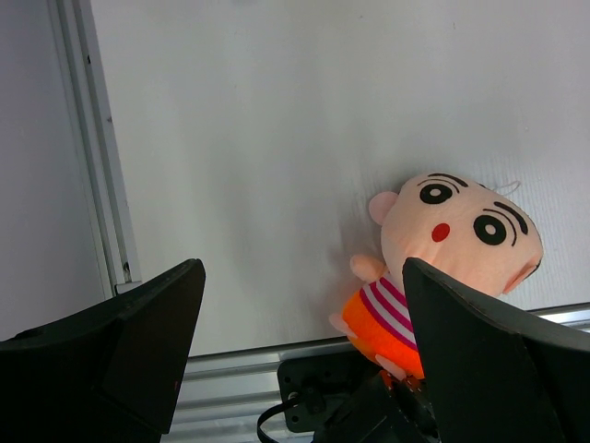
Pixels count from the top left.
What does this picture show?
A soft cartoon-style doll lies on a pale flat surface with metal rails along its edges, seen between two black gripper fingers.
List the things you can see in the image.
A plush doll, a pale flat surface, metal rails, a black cable and two black gripper fingers.
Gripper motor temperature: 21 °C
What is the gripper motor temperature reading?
21 °C
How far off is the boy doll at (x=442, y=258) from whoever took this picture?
Around 25.5 cm.
